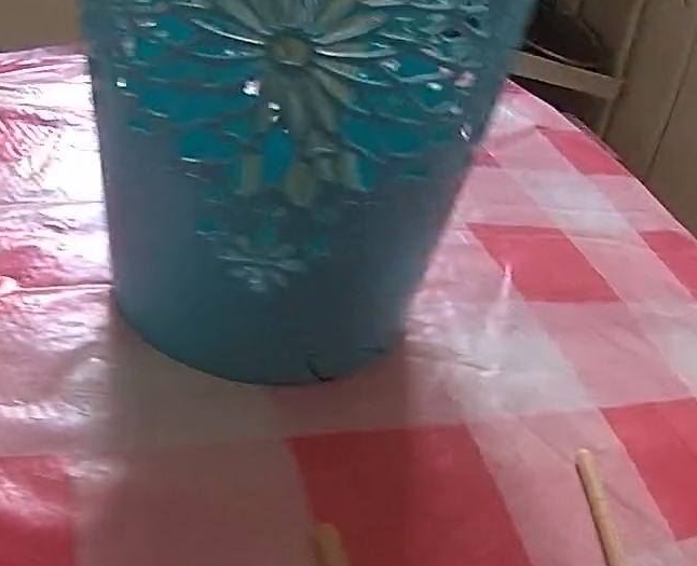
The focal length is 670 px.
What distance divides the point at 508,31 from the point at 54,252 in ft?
0.537

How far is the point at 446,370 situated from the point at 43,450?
126 millimetres

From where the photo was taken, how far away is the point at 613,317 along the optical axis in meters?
0.268

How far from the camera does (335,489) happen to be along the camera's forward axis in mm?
164

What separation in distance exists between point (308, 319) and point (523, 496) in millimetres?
79

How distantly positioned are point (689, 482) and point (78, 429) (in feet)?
0.645

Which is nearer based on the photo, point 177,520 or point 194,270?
point 177,520

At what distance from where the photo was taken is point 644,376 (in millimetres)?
241

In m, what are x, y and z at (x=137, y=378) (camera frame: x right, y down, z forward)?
(-0.059, 0.026, 0.178)

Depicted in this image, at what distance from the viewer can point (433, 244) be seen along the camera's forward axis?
0.611 ft

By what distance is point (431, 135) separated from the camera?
14.9cm

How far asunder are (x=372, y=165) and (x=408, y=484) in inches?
3.26

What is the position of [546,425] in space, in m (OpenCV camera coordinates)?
(0.065, 0.042, 0.205)

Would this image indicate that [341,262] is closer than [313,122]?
No

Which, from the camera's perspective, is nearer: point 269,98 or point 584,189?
point 269,98

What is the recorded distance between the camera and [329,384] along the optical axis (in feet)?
0.641

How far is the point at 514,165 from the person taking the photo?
36.3 cm

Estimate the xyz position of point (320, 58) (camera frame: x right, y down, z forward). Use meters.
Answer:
(-0.003, -0.045, 0.128)

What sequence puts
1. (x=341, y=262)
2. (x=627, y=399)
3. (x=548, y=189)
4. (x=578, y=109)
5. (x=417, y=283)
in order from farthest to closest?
(x=578, y=109), (x=548, y=189), (x=627, y=399), (x=417, y=283), (x=341, y=262)

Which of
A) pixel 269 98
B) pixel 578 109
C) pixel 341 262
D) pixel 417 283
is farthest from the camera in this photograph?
pixel 578 109

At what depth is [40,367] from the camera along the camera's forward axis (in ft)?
0.564

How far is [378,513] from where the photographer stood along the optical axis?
0.161 m

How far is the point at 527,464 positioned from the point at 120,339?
12.7 centimetres
